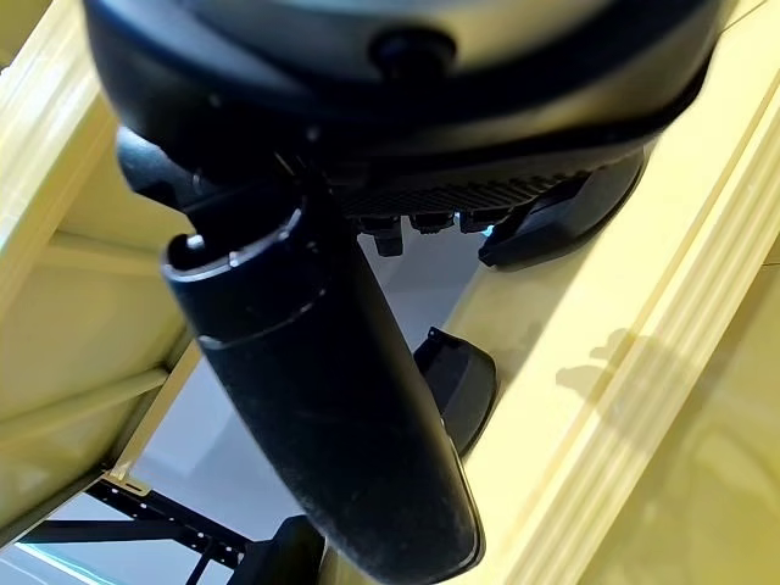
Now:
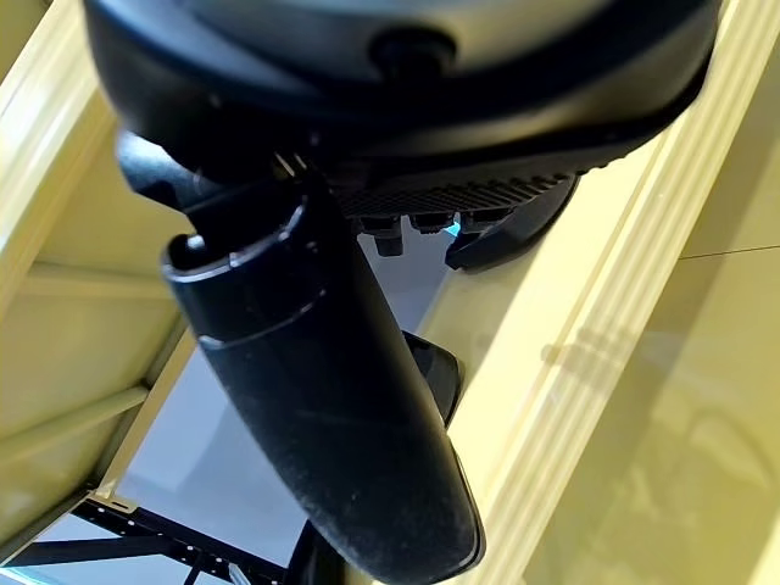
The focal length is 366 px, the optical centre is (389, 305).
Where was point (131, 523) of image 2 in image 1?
[143, 506]
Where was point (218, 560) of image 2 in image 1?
[228, 549]
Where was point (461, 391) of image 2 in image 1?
[497, 395]
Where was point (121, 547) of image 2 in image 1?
[131, 530]
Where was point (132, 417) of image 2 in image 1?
[150, 399]
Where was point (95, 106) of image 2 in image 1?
hidden
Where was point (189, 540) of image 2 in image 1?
[200, 527]
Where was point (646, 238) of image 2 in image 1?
[732, 234]
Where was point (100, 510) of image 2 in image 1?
[113, 490]
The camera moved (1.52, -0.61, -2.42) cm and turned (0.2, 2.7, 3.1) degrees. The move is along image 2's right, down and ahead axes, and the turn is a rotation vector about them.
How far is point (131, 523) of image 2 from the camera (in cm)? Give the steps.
Same point in image 1: (143, 506)
Lens distortion: small
Corrected for the turn = (143, 506) rotated by (-0.2, -2.7, -3.1) degrees = (128, 528)
Disparity in y = 528 − 523 = 5 px, too small to triangulate
Depth ≈ 60.3 cm
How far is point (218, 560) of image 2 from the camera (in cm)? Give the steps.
Same point in image 1: (228, 549)
Lens distortion: small
Corrected for the turn = (228, 549) rotated by (-0.2, -2.7, -3.1) degrees = (220, 565)
Disparity in y = 565 − 560 = 5 px, too small to triangulate
Depth ≈ 66.7 cm
